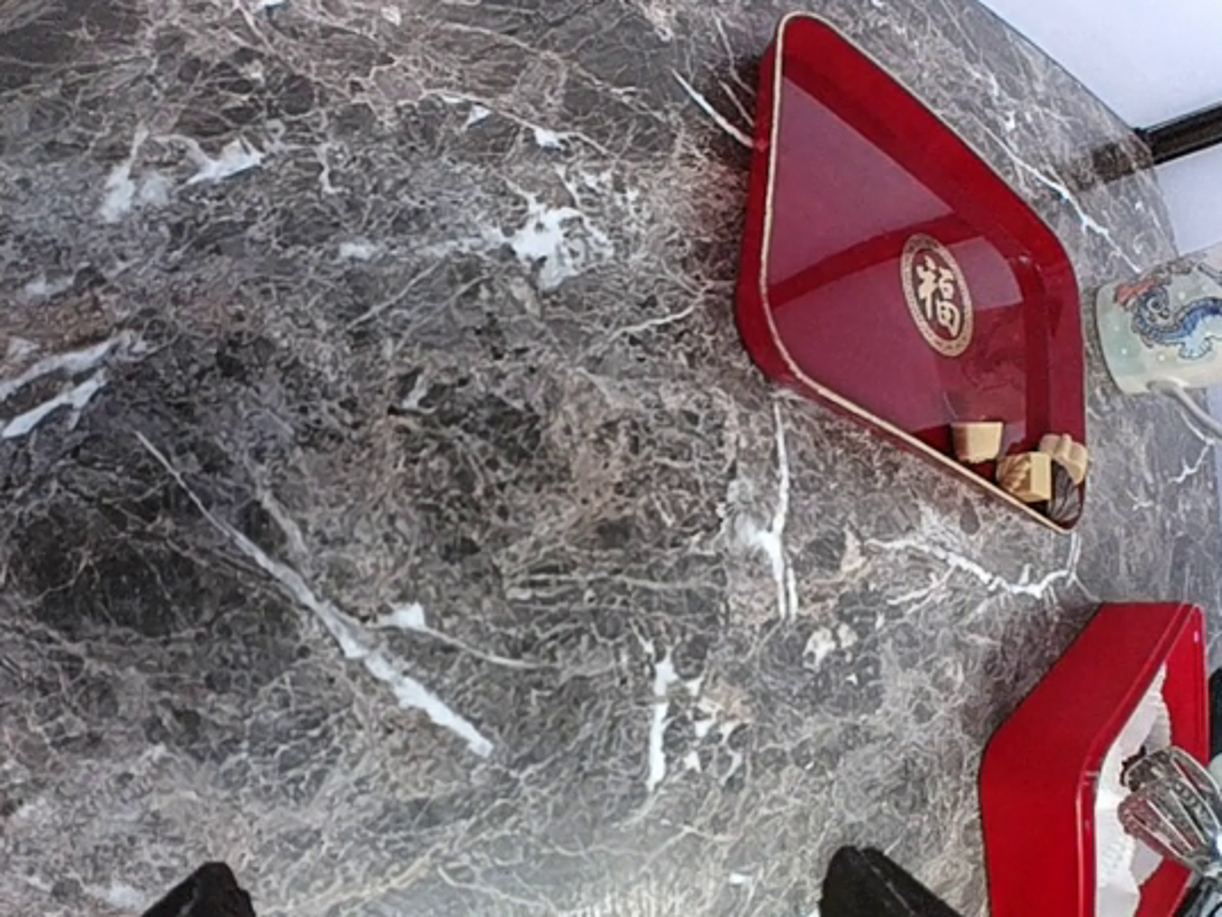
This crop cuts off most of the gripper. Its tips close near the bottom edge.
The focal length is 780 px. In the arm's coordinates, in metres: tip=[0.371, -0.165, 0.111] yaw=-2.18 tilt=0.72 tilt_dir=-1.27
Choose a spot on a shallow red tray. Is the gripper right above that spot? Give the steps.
Shallow red tray: at (906, 293)
Going straight down, the gripper lands at: (349, 765)
Error right in the image ~ 0.222 m
Error up in the image ~ 0.157 m
Image right, in the arm's axes = (cos(yaw), sin(yaw)) = (cos(-2.18), sin(-2.18)) = (-0.572, -0.820)
Image up, in the arm's axes = (-sin(yaw), cos(yaw)) = (0.820, -0.572)
Move = error right * image right + error up * image up = 0.222 * (-0.572, -0.820) + 0.157 * (0.820, -0.572) = (0.002, -0.272) m
Goal = tip + move = (0.371, -0.165) + (0.002, -0.272) = (0.373, -0.437) m
Length of the move = sqrt(0.002**2 + (-0.272)**2) = 0.272 m
Lined up (within 0.02 m)? 0.272 >= 0.02, so no
